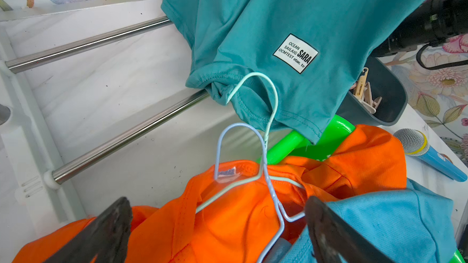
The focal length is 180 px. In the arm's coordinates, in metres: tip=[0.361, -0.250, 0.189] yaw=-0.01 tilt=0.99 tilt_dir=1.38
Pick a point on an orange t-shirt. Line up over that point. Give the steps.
Orange t-shirt: pixel (220, 237)
Where the gripper would land: (199, 208)
Error right in the picture ≈ 0.019 m
Error up in the picture ≈ -0.020 m
Picture right, in the arm's axes = (cos(yaw), sin(yaw)) = (cos(-0.01), sin(-0.01)) = (1.000, -0.010)
Picture up, in the arm's axes = (-sin(yaw), cos(yaw)) = (0.010, 1.000)
Move = error right · picture right + error up · picture up = 0.019 · (1.000, -0.010) + (-0.020) · (0.010, 1.000) = (0.019, -0.020) m
New position = tip + move = (0.361, -0.250) + (0.019, -0.020) = (0.380, -0.270) m
Length of the move = √(0.019² + (-0.020)²) = 0.028 m
Lined up to begin with (within 0.02 m)? 0.028 ≥ 0.02, so no
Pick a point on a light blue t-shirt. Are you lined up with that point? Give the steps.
Light blue t-shirt: pixel (291, 16)
Where the gripper would land: (199, 208)
Error right in the picture ≈ 0.093 m
Error up in the picture ≈ 0.192 m
Picture right, in the arm's axes = (cos(yaw), sin(yaw)) = (cos(-0.01), sin(-0.01)) = (1.000, -0.010)
Picture up, in the arm's axes = (-sin(yaw), cos(yaw)) = (0.010, 1.000)
Move = error right · picture right + error up · picture up = 0.093 · (1.000, -0.010) + 0.192 · (0.010, 1.000) = (0.095, 0.191) m
New position = tip + move = (0.361, -0.250) + (0.095, 0.191) = (0.456, -0.059) m
Length of the move = √(0.095² + 0.191²) = 0.213 m
Lined up (within 0.02 m)? 0.213 ≥ 0.02, so no
